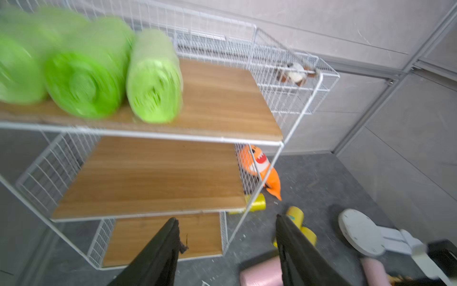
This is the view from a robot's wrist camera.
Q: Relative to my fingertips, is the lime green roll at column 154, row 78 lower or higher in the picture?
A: higher
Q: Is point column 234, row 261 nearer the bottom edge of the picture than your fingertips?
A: yes
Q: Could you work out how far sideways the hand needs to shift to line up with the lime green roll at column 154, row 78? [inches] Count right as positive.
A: -2.4
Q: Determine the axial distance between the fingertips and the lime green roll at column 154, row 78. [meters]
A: 0.074
